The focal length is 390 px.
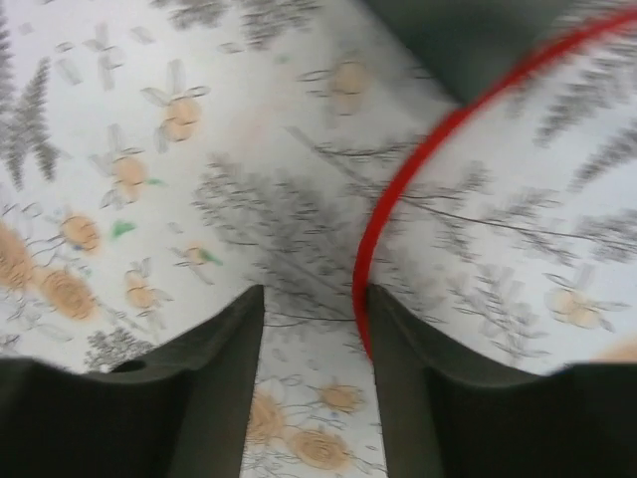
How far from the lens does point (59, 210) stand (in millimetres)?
173

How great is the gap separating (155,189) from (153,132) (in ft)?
0.07

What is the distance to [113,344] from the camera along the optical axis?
7.84 inches

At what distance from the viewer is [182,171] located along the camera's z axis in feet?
0.49

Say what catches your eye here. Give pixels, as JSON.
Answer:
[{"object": "glossy red cable", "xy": [406, 167]}]

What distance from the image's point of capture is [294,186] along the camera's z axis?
0.465 ft

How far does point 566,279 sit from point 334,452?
133 mm

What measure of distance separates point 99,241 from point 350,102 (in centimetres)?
12.7

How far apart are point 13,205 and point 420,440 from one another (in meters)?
0.20

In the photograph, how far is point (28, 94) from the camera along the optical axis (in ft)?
0.50

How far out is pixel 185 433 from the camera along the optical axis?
0.212ft

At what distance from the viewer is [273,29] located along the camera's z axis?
122 millimetres

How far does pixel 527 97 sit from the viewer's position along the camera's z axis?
11.3cm

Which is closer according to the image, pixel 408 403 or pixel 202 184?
pixel 408 403

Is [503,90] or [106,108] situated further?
[106,108]

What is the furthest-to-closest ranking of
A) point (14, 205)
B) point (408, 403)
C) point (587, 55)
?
point (14, 205)
point (587, 55)
point (408, 403)

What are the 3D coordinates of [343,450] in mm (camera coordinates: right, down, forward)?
(12, 101, 190)

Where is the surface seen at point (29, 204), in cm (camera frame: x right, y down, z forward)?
(-13.1, -1.8, 17.5)
